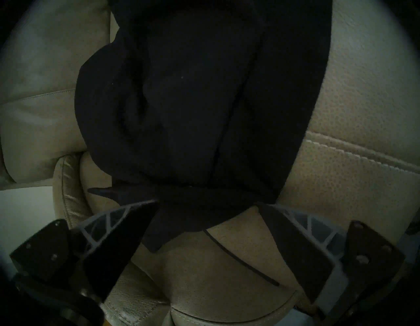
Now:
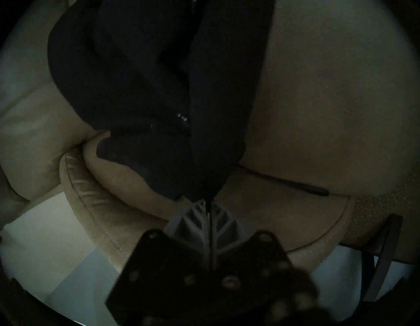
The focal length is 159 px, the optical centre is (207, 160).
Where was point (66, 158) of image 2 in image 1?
[64, 163]
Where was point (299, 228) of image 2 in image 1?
[244, 307]
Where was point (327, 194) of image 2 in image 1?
[278, 285]
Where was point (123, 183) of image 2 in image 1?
hidden
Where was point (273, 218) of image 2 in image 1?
[226, 293]
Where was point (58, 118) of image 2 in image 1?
[69, 125]
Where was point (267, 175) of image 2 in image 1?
[234, 255]
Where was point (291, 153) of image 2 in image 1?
[255, 249]
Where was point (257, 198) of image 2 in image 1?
[219, 273]
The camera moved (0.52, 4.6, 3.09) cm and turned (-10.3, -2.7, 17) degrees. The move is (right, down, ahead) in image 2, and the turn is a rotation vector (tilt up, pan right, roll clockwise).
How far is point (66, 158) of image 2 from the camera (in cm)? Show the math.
Same point in image 1: (64, 163)
Lens distortion: too large to triangulate
Estimated depth ≈ 30.9 cm
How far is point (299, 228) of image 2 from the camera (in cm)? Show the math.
Same point in image 1: (244, 307)
Lens distortion: too large to triangulate
Estimated depth ≈ 12.4 cm
